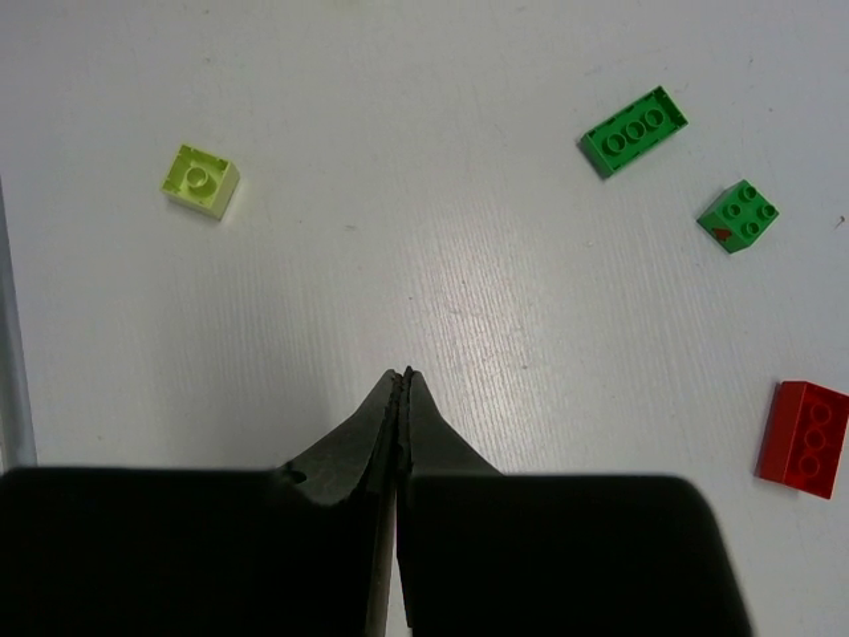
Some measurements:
The dark green lego at [653, 118] — how wide is it in reality?
[a] 1.5 cm
[b] 0.8 cm
[c] 0.4 cm
[d] 3.0 cm
-> [d] 3.0 cm
Can u tell how long the dark green lego at [653, 118] is
[a] 6.7 cm
[b] 23.8 cm
[c] 3.6 cm
[d] 12.6 cm
-> [a] 6.7 cm
what depth is the red lego at [805, 430] at
[a] 146.9 cm
[b] 30.9 cm
[c] 67.3 cm
-> [b] 30.9 cm
